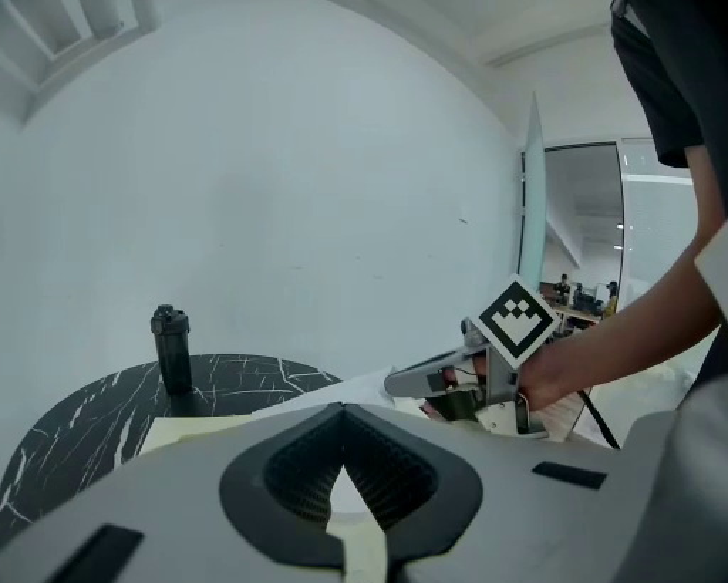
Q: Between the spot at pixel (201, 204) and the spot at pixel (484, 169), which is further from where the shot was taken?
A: spot at pixel (484, 169)
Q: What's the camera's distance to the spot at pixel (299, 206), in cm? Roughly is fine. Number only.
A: 82
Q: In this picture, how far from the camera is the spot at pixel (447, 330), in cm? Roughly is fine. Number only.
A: 146
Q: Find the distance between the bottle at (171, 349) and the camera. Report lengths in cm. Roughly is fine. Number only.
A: 37
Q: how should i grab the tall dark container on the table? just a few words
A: around its body, keeping it upright
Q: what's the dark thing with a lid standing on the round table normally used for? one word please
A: drinking
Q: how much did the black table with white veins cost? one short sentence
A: i can't tell its price from a photo.
